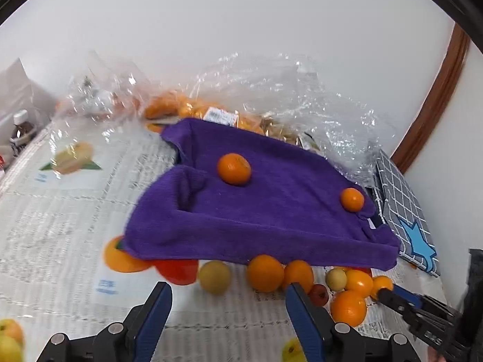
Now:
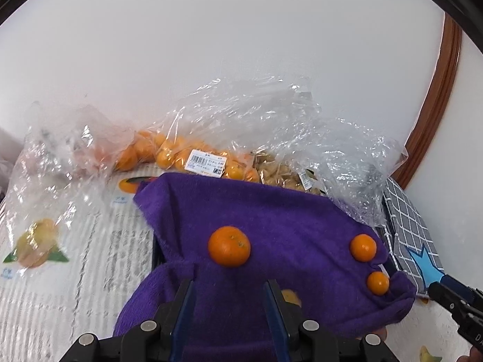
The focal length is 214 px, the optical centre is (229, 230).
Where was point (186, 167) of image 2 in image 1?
[204, 119]
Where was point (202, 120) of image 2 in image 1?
[220, 85]
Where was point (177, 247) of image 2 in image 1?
[192, 165]
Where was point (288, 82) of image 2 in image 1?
[294, 60]
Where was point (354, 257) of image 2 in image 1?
[343, 206]
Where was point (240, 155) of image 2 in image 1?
[249, 115]
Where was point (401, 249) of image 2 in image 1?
[391, 215]
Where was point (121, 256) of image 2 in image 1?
[146, 169]
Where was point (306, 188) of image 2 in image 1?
[304, 148]
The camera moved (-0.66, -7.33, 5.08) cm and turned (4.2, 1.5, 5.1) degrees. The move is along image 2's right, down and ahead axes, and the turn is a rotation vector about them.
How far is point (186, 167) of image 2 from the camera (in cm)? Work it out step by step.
Same point in image 1: (204, 119)
Lens distortion: too large to triangulate
Estimated depth: about 30.7 cm
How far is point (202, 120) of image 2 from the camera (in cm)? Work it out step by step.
Same point in image 1: (220, 85)
Lens distortion: too large to triangulate
Estimated depth: about 31.3 cm
